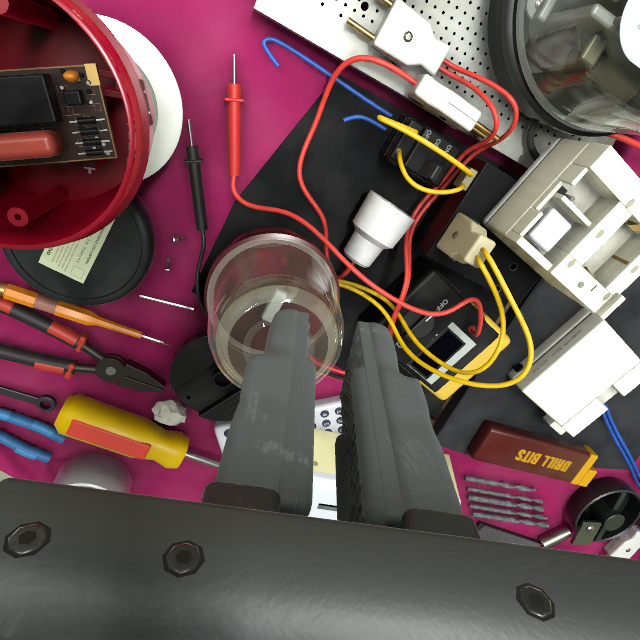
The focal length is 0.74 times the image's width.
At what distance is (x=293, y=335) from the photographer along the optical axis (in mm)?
130

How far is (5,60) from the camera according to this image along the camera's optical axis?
0.195 m

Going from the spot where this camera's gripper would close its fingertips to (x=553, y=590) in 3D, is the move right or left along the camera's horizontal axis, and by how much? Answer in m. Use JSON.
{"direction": "right", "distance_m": 0.028}

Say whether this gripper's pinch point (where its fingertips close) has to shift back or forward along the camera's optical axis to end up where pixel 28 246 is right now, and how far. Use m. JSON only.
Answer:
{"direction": "forward", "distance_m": 0.021}

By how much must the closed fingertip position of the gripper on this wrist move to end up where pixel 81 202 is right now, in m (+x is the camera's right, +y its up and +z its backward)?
(-0.111, 0.065, -0.067)

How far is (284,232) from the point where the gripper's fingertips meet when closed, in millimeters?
164

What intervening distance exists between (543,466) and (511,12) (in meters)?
0.366

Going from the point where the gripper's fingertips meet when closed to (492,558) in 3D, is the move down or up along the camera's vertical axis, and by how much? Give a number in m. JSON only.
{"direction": "down", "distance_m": 0.021}

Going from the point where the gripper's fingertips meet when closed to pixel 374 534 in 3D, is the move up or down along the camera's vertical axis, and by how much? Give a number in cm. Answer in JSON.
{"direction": "down", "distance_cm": 1.8}

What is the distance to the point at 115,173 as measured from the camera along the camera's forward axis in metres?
0.219

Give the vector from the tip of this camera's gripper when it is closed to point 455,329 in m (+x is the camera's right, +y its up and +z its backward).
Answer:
(0.100, 0.004, -0.207)

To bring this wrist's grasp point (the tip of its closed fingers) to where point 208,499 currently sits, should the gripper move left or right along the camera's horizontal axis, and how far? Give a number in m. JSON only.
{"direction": "left", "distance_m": 0.019}

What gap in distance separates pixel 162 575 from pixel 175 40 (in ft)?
1.029

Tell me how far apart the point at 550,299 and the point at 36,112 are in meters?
0.360

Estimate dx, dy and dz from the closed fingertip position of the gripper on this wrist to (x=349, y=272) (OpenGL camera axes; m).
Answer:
(0.021, 0.047, -0.213)

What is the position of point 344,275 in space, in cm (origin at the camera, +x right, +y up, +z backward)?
(1.8, 3.2, -34.9)

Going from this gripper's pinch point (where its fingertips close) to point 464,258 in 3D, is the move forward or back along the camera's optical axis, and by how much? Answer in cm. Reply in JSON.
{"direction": "forward", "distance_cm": 13.2}

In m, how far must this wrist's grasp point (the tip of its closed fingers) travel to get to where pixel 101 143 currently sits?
0.112

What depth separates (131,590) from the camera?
0.052 m

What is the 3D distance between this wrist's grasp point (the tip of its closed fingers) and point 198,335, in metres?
0.226
